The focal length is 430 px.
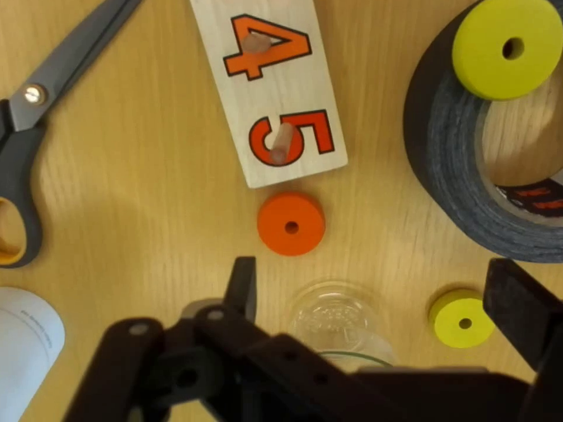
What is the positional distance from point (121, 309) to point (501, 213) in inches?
8.51

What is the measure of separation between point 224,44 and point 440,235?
15.1cm

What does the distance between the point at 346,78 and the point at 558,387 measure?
16.4cm

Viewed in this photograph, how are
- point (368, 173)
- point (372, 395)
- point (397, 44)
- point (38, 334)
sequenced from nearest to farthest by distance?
point (372, 395)
point (397, 44)
point (368, 173)
point (38, 334)

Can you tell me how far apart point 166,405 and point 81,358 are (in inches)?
7.82

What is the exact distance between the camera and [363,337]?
0.864ft

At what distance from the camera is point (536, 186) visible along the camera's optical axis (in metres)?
0.218

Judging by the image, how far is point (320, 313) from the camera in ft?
0.846

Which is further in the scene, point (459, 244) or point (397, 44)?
point (459, 244)

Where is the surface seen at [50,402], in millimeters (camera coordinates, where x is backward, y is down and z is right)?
(-292, 129, -155)

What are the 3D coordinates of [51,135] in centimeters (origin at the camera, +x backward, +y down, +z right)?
(-22.8, -3.9, -12.0)

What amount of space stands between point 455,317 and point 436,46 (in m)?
0.150

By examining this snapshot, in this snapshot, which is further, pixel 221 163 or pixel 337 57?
pixel 221 163

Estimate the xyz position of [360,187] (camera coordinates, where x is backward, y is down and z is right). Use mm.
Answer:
(-228, -12, 42)

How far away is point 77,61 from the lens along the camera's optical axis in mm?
210

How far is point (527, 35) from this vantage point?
145 millimetres

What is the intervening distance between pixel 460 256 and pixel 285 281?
101 millimetres

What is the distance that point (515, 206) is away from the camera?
18.5 centimetres

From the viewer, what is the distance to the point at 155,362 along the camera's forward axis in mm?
100

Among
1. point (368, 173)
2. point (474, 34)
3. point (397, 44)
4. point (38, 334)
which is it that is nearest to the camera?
point (474, 34)

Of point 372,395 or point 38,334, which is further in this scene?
point 38,334

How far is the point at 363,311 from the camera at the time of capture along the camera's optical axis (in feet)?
0.841

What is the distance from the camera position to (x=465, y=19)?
0.483 feet
